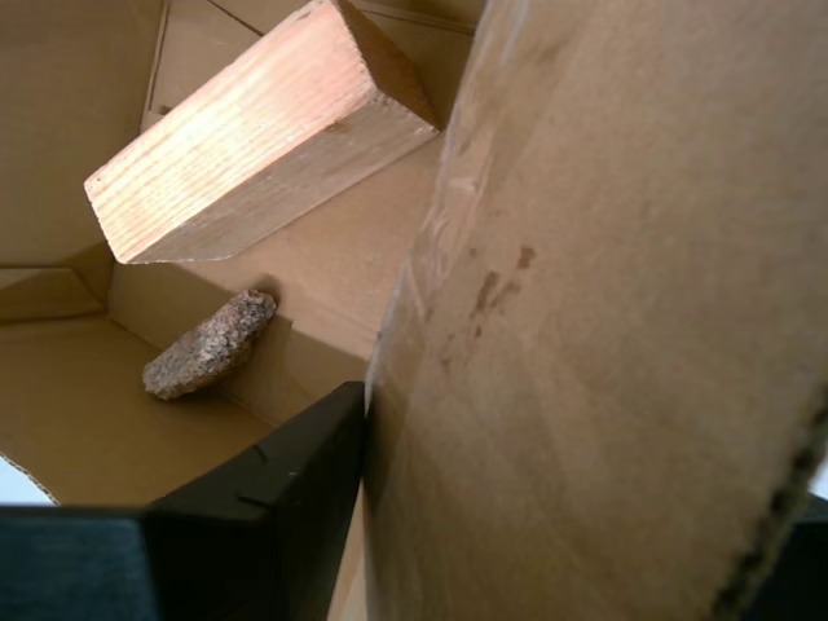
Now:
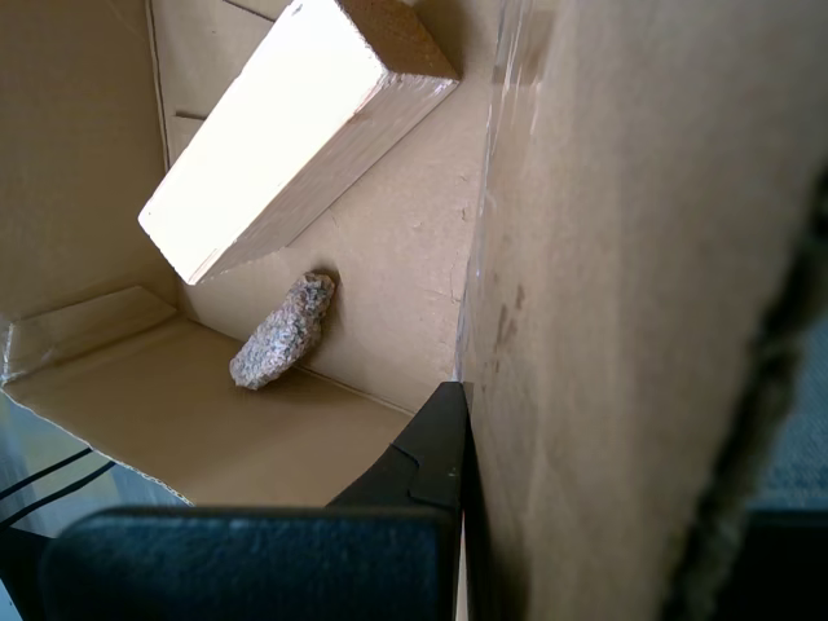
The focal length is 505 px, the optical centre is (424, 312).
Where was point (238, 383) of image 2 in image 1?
[148, 389]
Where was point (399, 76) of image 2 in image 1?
[385, 98]
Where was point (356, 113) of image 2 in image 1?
[337, 121]
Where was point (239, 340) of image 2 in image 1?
[161, 348]
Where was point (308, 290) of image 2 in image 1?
[248, 304]
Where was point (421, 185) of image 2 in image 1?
[383, 221]
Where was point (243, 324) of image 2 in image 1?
[170, 332]
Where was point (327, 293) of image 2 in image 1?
[267, 312]
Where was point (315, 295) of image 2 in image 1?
[253, 311]
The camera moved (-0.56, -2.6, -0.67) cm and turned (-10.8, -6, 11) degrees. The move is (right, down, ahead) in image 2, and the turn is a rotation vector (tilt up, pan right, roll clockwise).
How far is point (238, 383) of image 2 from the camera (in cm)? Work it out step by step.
Same point in image 1: (148, 389)
Lens distortion: small
Corrected for the turn = (148, 389) rotated by (10.8, 6, -11) degrees = (227, 335)
Shift in y = 335 − 383 = -48 px
Pixels from centre = 335 − 312 = 23 px
Depth = (focal length × move down − pixels from centre × move ahead) / shift = (505 × (-2.6) − 23 × (-0.67)) / (-48) = (-1313 − (-15.41)) / (-48) = -1297.59 / (-48) = 27.0 cm
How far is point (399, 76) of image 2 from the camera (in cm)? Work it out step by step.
Same point in image 1: (385, 98)
Lens distortion: small
Corrected for the turn = (385, 98) rotated by (10.8, 6, -11) degrees = (383, -15)
Shift in y = -15 − 76 = -91 px
Pixels from centre = -15 − 312 = -327 px
Depth = (focal length × move down − pixels from centre × move ahead) / shift = (505 × (-2.6) − (-327) × (-0.67)) / (-91) = (-1313 − 219.09) / (-91) = -1532.09 / (-91) = 16.8 cm
